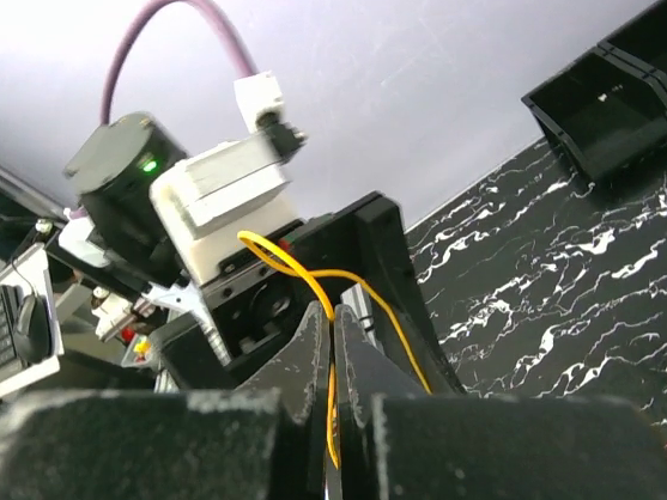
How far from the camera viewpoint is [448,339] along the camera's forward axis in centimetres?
63.2

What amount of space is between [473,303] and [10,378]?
0.751 metres

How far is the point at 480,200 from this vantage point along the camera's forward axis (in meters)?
0.744

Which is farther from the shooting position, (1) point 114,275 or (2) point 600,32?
(2) point 600,32

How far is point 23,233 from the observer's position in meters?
0.765

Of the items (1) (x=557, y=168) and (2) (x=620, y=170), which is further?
(1) (x=557, y=168)

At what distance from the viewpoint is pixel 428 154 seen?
80.6 centimetres

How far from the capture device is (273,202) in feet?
0.743

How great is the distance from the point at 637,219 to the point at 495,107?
0.309 m

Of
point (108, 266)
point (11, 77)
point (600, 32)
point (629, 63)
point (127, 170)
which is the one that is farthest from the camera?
point (600, 32)

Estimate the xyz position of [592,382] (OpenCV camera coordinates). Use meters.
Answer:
(0.269, 0.138, 0.481)

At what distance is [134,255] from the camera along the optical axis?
11.89 inches

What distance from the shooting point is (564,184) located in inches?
25.65

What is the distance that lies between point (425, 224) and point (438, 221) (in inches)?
1.06

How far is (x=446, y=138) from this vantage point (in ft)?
2.594

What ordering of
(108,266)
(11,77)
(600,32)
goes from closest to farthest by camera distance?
(108,266) → (11,77) → (600,32)

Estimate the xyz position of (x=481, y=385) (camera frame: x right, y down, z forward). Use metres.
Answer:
(0.179, 0.163, 0.560)

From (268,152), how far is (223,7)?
0.543 meters

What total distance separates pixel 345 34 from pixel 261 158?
556 millimetres

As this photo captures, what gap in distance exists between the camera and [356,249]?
258 millimetres

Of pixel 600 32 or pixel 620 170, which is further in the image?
pixel 600 32

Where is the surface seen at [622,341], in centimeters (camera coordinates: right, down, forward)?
(30.2, 9.6, 48.4)

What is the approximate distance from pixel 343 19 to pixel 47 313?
61.2 cm
